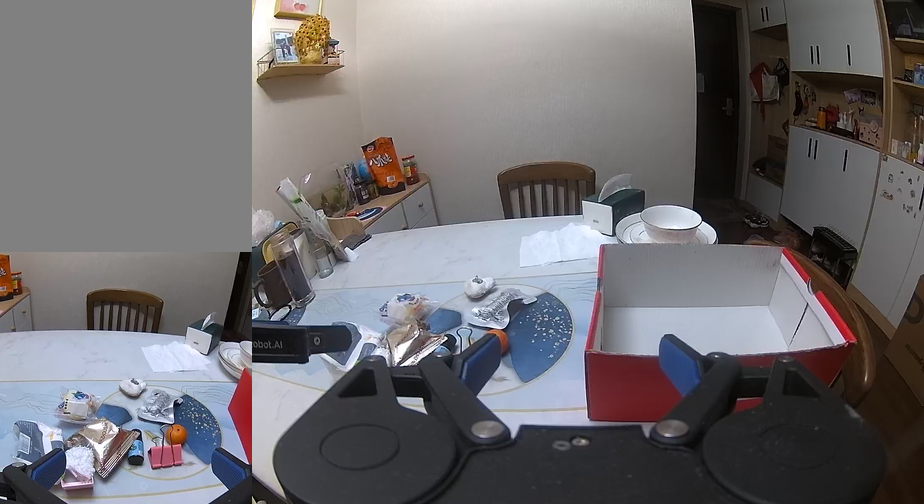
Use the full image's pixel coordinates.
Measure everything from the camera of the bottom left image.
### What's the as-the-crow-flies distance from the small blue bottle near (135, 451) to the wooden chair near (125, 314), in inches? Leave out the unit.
46.1

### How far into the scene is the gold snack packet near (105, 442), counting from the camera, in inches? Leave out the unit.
13.1

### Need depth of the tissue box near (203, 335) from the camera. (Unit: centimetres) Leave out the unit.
66.9

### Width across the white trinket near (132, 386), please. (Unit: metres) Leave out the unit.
0.056

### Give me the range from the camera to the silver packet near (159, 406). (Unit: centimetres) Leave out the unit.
44.7

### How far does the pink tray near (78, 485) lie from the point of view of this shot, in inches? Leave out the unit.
11.2

